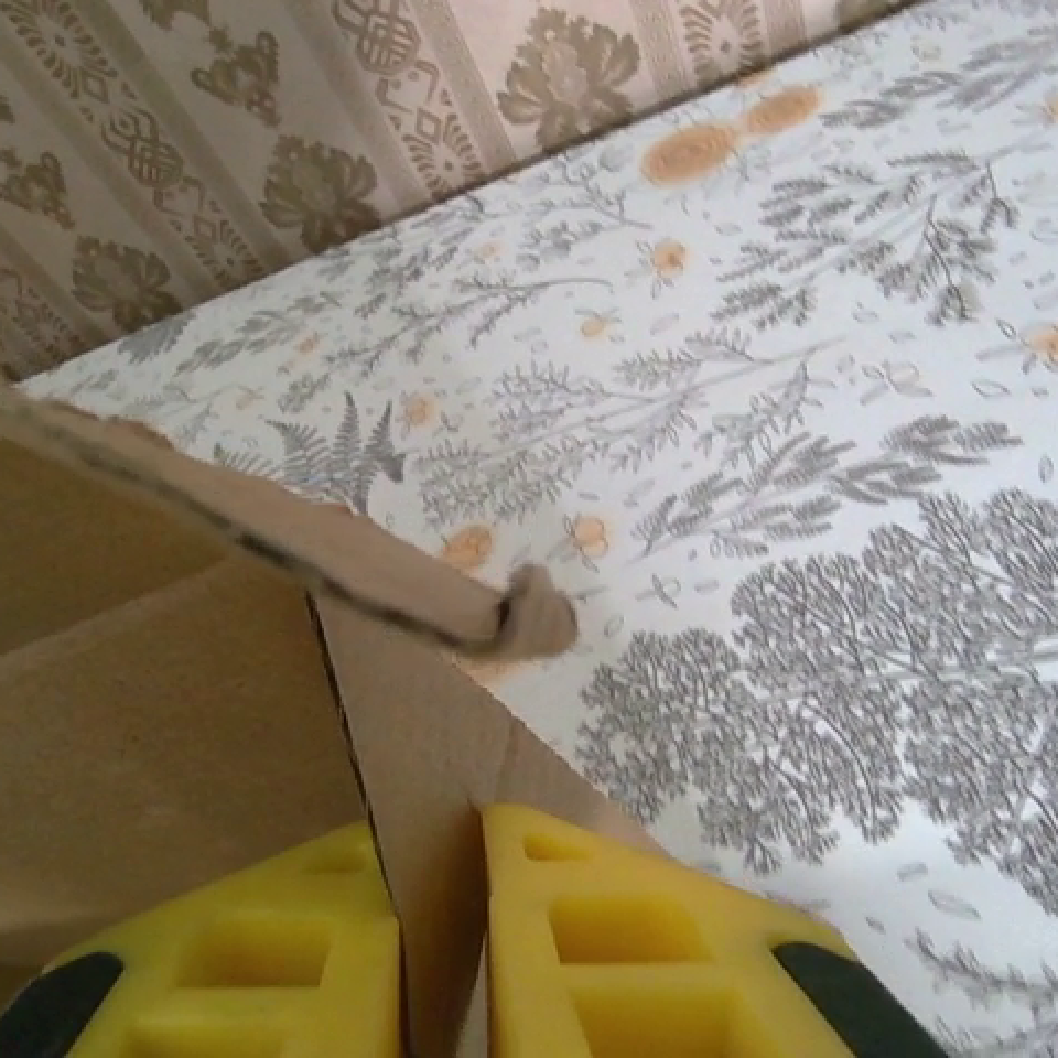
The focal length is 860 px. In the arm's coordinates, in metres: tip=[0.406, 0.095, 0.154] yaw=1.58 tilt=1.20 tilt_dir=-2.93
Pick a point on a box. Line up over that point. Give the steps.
Box: pixel (56, 671)
Where the gripper would land: (730, 1056)
Error right in the image ≈ -0.033 m
Error up in the image ≈ 0.016 m
Image right, in the arm's axes = (cos(yaw), sin(yaw)) = (cos(1.58), sin(1.58)) = (-0.009, 1.000)
Image up, in the arm's axes = (-sin(yaw), cos(yaw)) = (-1.000, -0.009)
Move = error right * image right + error up * image up = -0.033 * (-0.009, 1.000) + 0.016 * (-1.000, -0.009) = (-0.016, -0.033) m
New position = tip + move = (0.406, 0.095) + (-0.016, -0.033) = (0.390, 0.062) m
Length of the move = sqrt((-0.016)^2 + (-0.033)^2) = 0.037 m
Already lined up (within 0.02 m)? 0.037 >= 0.02, so no
